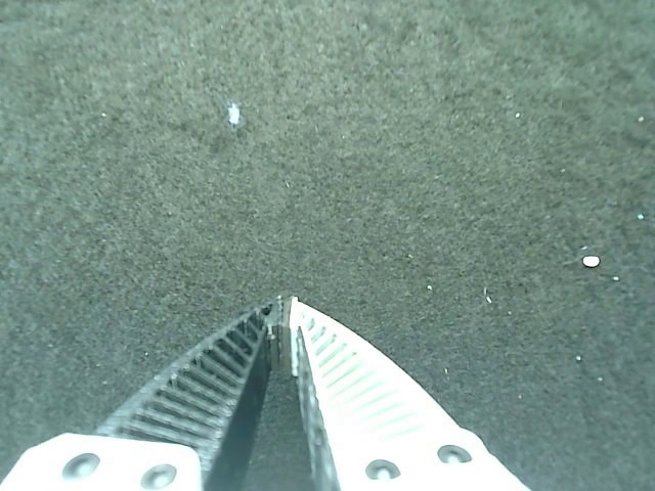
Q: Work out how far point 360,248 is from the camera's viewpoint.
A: 13.3 centimetres.
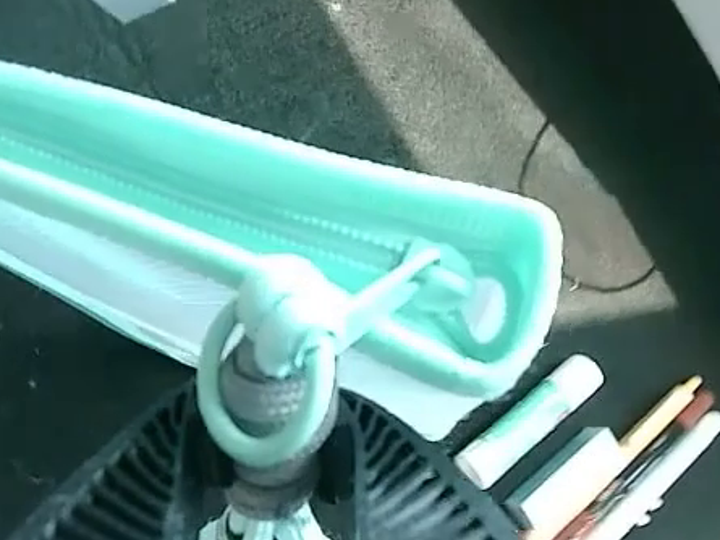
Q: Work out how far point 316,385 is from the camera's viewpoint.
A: 10.9 centimetres.
